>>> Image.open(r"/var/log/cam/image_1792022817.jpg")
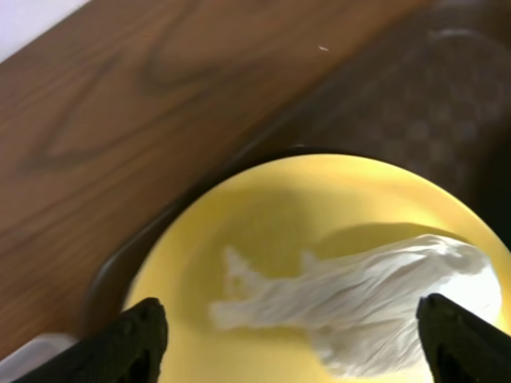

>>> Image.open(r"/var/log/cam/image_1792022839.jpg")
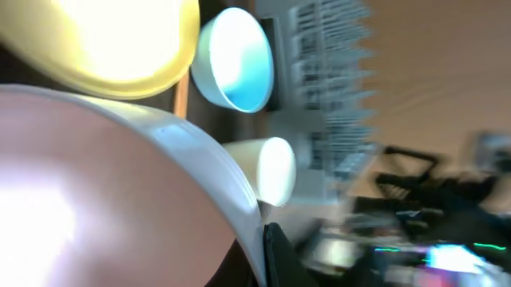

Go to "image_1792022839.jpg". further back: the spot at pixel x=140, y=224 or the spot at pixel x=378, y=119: the spot at pixel x=378, y=119
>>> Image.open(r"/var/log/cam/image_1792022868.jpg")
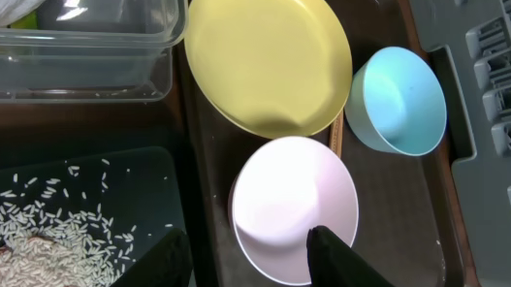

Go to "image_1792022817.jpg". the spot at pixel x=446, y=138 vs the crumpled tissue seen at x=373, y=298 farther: the spot at pixel x=446, y=138
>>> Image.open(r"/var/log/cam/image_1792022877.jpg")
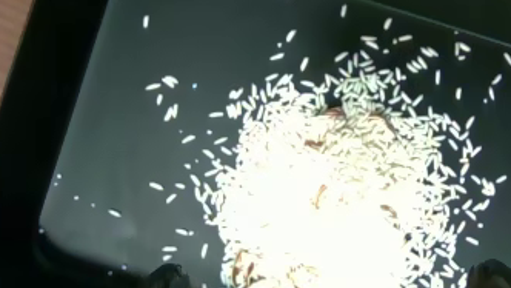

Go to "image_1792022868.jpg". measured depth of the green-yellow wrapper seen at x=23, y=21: 0.232 m
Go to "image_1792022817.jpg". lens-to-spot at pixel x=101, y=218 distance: 0.216 m
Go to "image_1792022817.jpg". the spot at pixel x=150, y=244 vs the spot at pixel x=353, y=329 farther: the spot at pixel x=150, y=244
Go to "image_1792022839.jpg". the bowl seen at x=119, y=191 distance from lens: 0.111 m
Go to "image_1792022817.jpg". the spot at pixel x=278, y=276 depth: 0.162 m
